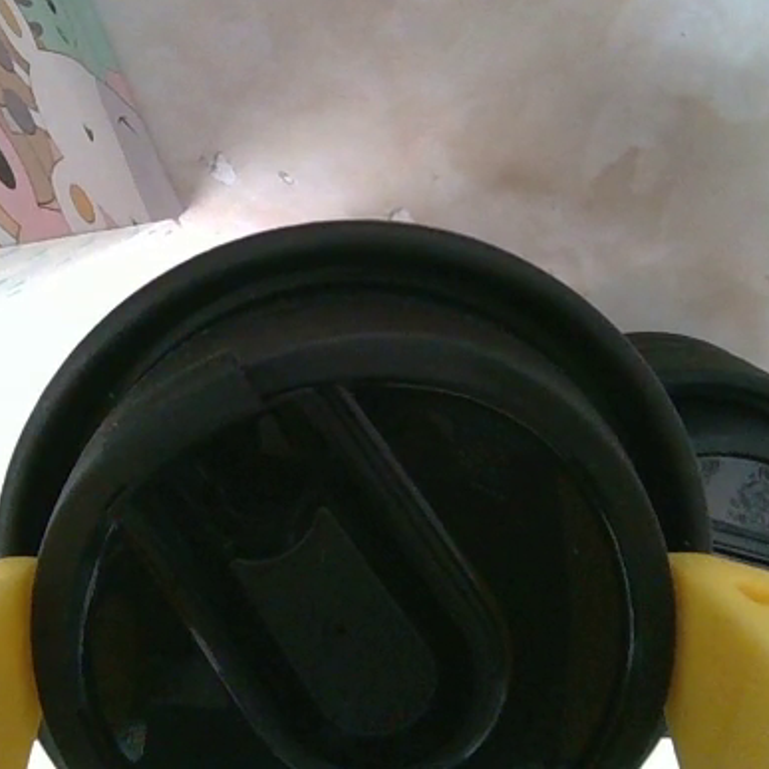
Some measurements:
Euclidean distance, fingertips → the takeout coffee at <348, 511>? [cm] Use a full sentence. The distance from the fingertips to the takeout coffee at <348, 511> is 2.2 cm.
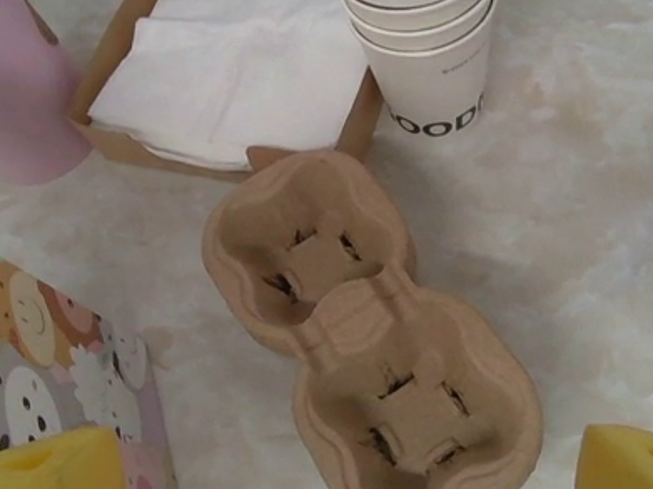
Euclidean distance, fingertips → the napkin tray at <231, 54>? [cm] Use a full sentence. The distance from the fingertips to the napkin tray at <231, 54> is 41.7 cm.
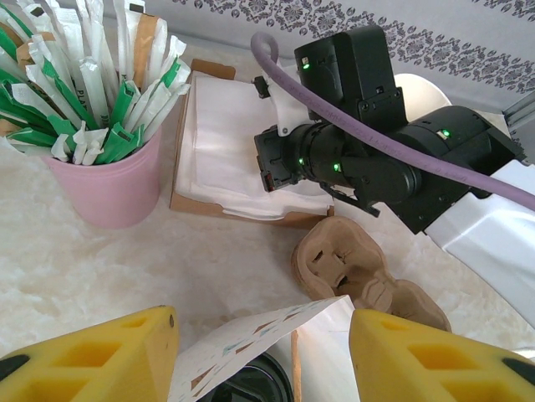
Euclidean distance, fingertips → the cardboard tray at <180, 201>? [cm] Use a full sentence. The distance from the fingertips to the cardboard tray at <180, 201> is 31.6 cm.
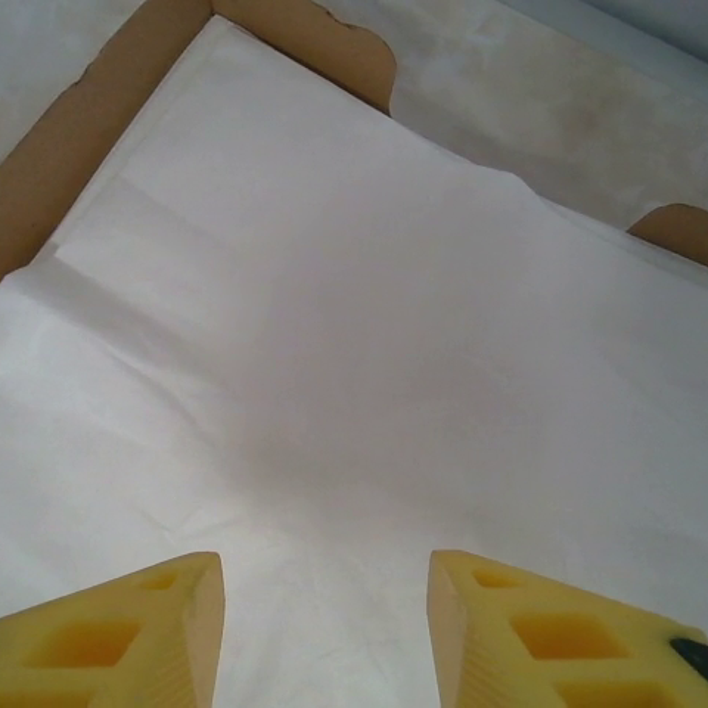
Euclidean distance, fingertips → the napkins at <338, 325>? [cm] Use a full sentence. The distance from the fingertips to the napkins at <338, 325> is 7.4 cm.
